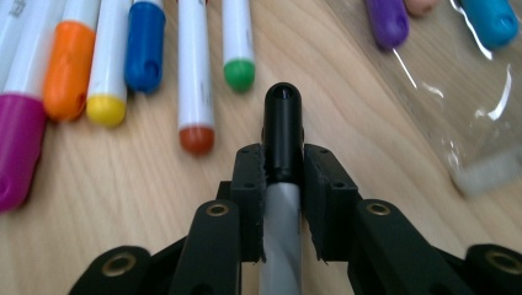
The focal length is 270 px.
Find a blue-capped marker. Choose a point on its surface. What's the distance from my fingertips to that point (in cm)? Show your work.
Where the fingertips would meet: at (281, 163), depth ≈ 11.2 cm
Blue-capped marker: at (144, 58), depth ≈ 11.9 cm
Forward = object depth − fingertip depth = 11.9 − 11.2 = 0.7 cm
Right of the fingertips ≈ -6.1 cm
Down from the fingertips ≈ -4.6 cm
Straight-line distance = √(forward² + right² + down²) = √(0.7² + (-6.1)² + (-4.6)²) = 7.7 cm
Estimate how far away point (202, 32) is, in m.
0.128
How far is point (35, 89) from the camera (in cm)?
11.2
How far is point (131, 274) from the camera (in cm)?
5.1
